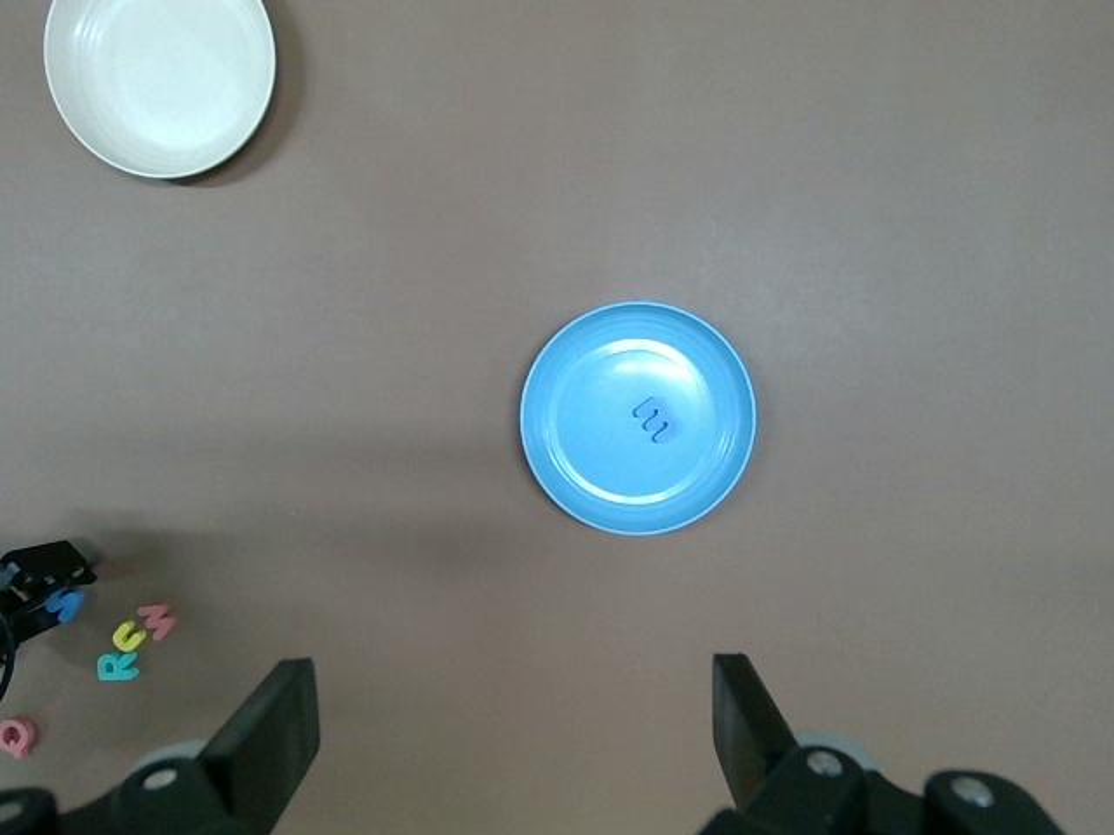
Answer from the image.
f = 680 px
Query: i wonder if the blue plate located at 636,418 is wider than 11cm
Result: Yes.
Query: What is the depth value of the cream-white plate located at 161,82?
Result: 58.6cm.
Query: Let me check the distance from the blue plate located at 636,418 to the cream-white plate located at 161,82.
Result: 51.1cm.
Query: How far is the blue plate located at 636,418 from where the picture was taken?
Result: 58.5cm.
